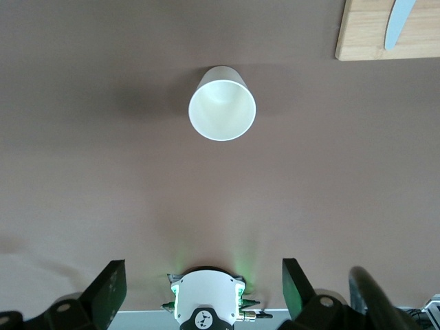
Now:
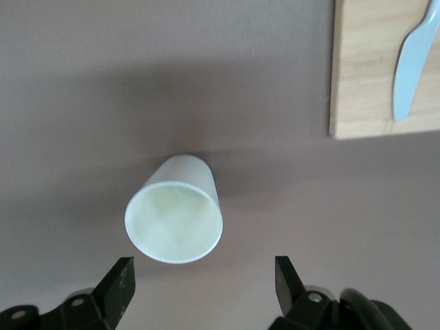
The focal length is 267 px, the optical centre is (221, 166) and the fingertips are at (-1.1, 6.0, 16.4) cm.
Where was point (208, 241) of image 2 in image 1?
[240, 129]
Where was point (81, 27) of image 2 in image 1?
out of view
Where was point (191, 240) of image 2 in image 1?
[227, 128]
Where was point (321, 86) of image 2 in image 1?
[335, 16]
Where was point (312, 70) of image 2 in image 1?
[330, 2]
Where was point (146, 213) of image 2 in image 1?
[197, 106]
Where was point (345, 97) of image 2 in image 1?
[351, 27]
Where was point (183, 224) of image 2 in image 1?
[222, 118]
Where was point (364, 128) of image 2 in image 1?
[361, 53]
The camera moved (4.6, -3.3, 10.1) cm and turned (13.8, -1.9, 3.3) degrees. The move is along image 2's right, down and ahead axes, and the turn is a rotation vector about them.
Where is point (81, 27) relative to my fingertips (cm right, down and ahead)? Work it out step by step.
Match in image 1: out of view, so can't triangulate
Depth by eye ~ 22.0 cm
Right of the camera ~ -11.7 cm
Down from the camera ~ -11.6 cm
From the fingertips = (right, down, depth) - fingertips = (-11.7, -11.6, 22.0) - (-1.1, 6.0, 16.4) = (-10.6, -17.6, 5.6) cm
Between the fingers? no
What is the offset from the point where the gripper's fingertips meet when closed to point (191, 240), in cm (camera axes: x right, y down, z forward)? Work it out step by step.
Match in image 1: (227, 128)
Lens distortion: small
Corrected for the turn = (227, 128) rotated by (-13.8, 1.9, -3.3) degrees = (236, 192)
Disparity in y = 192 - 240 = -48 px
Pixels from centre = 192 - 166 = 26 px
Depth = (focal length * move down - pixels from centre * move ahead) / disparity = (267 * (-3.3) - 26 * 10.1) / (-48) = (-881.1 - 262.6) / (-48) = -1143.7 / (-48) = 23.8 cm
Right of the camera = (x - centre x) * depth / focal length = (191 - 221) * 23.8 / 267 = -2.7 cm
Down from the camera = (y - centre y) * depth / focal length = (240 - 166) * 23.8 / 267 = 6.6 cm
From the fingertips = (right, down, depth) - fingertips = (-2.7, 6.6, 23.8) - (-1.1, 6.0, 16.4) = (-1.6, 0.6, 7.4) cm
Between the fingers? no
